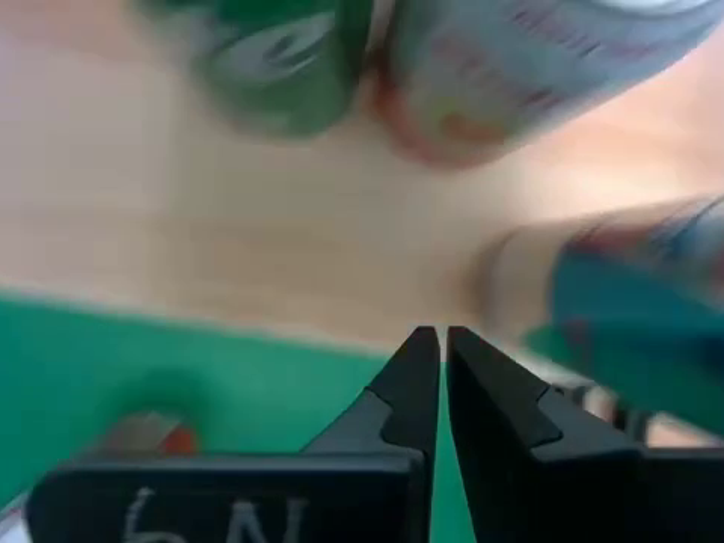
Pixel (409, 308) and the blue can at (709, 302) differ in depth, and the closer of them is the blue can at (709, 302).
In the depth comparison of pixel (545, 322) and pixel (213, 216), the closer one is pixel (545, 322).
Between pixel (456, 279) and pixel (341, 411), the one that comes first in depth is pixel (456, 279).
